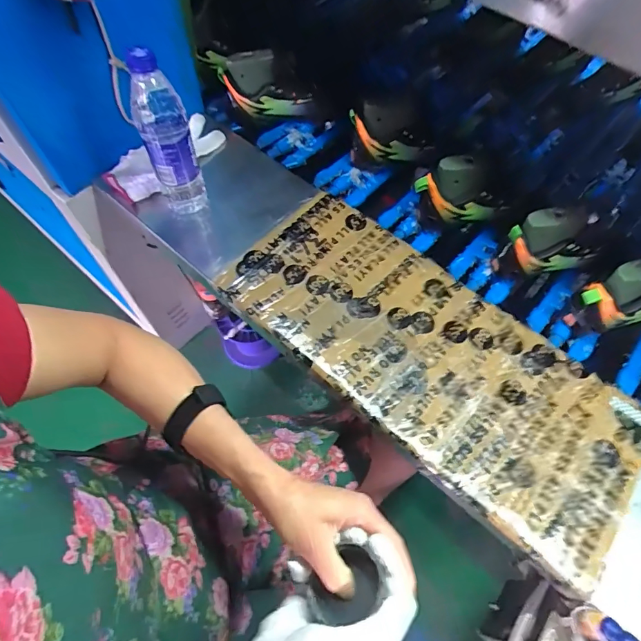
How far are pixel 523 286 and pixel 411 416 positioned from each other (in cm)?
50.1

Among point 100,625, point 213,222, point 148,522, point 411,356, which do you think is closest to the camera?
point 100,625

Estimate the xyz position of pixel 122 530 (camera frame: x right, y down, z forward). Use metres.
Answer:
(-0.147, 0.156, 0.319)

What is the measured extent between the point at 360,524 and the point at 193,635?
0.579ft

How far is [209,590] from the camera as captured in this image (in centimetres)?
41.6

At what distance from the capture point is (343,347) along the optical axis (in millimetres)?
562

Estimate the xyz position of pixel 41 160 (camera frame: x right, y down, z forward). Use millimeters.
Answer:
(-419, -241, 645)

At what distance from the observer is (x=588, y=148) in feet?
2.69

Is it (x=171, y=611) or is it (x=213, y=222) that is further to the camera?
(x=213, y=222)

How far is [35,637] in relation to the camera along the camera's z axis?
0.667 ft

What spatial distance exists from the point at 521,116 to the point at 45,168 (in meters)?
0.83

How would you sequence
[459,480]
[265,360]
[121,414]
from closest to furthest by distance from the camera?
1. [459,480]
2. [121,414]
3. [265,360]

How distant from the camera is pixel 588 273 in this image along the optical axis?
0.67 meters

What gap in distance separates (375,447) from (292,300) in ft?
0.83

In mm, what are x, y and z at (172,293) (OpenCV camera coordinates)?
(-366, -67, 1058)

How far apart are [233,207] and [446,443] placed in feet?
1.50

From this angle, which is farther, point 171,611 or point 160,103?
point 160,103

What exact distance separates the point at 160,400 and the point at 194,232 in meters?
0.35

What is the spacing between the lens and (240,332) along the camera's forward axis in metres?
1.17

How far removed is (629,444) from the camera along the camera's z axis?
1.692 ft

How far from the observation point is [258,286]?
600 millimetres

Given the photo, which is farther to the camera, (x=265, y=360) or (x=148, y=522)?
(x=265, y=360)

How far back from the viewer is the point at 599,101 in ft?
2.68
